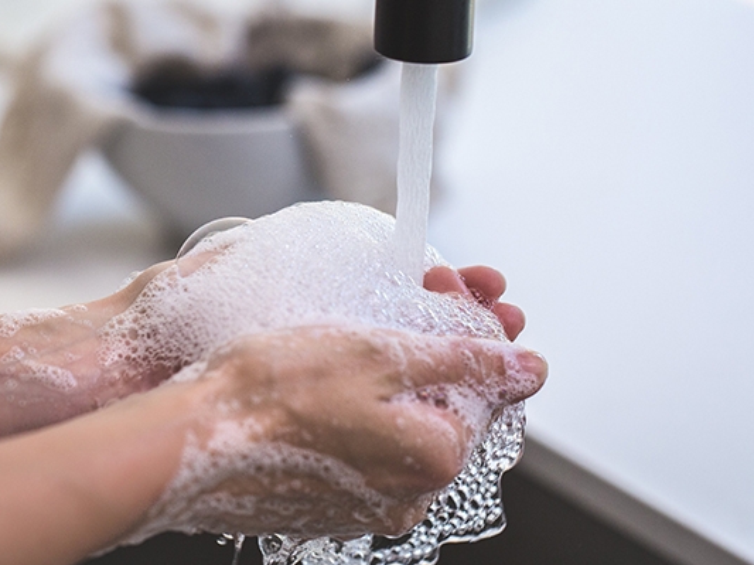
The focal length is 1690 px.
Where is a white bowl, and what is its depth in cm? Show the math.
Position in the image: (212, 163)
Edges: (102, 149), (311, 174)
Apparent span = sqrt((311 - 102)**2 + (174 - 149)**2) = 210 px
Physical span ~ 13.5 cm
Distance from the camera = focal length * physical span / apparent span = 1690 * 13.5 / 210 = 108.6 cm
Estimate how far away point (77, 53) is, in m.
1.137
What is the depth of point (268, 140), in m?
1.064
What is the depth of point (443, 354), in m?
0.720
